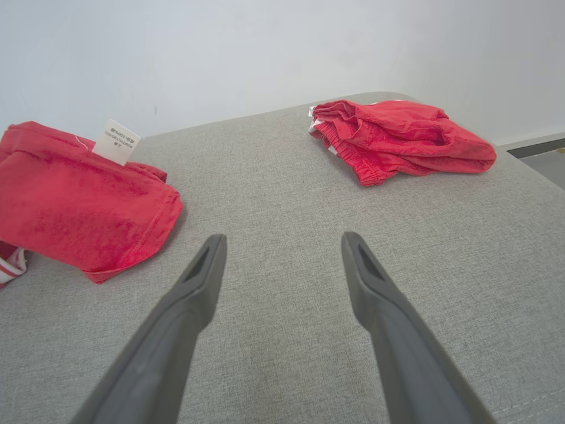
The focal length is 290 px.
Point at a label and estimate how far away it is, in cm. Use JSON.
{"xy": [118, 141], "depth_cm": 23.1}
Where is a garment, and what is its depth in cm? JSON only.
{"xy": [52, 199], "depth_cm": 20.7}
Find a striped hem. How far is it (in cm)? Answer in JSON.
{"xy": [0, 264], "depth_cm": 23.0}
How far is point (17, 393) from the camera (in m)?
0.180
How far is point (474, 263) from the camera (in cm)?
21.3
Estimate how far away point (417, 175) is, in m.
0.283
